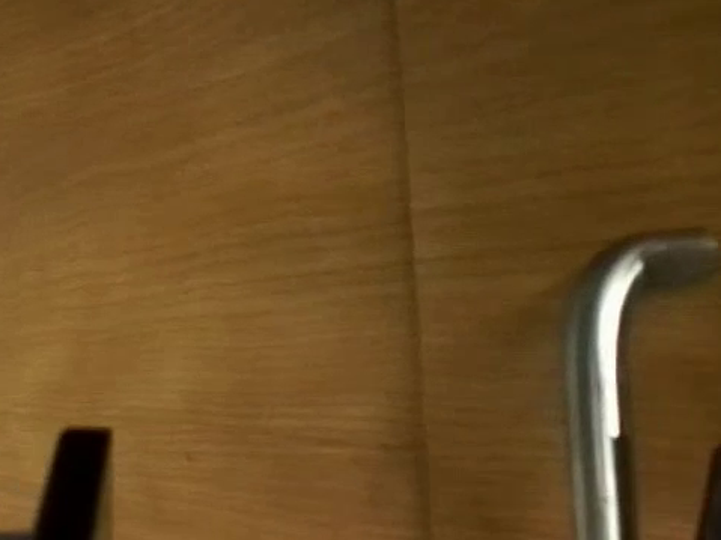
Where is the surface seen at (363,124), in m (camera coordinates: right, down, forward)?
(0.000, -0.034, 0.264)

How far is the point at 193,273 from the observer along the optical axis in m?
0.320

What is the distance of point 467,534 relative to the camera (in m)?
0.250

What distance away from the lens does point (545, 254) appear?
23.0cm

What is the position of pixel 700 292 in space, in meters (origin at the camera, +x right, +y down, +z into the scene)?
(0.060, 0.004, 0.206)

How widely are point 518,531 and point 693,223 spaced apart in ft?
0.249

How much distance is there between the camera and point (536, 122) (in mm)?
228

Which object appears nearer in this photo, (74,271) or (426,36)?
(426,36)

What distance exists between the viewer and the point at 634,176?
8.43 inches

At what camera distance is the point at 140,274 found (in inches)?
13.39

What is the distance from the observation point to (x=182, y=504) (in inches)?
13.16

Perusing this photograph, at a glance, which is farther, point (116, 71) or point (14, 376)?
point (14, 376)

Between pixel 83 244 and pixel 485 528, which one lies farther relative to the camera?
pixel 83 244

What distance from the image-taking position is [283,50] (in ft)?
0.925

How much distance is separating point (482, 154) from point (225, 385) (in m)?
0.113

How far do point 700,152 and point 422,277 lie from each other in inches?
2.79

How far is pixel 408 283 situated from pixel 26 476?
21.9 cm
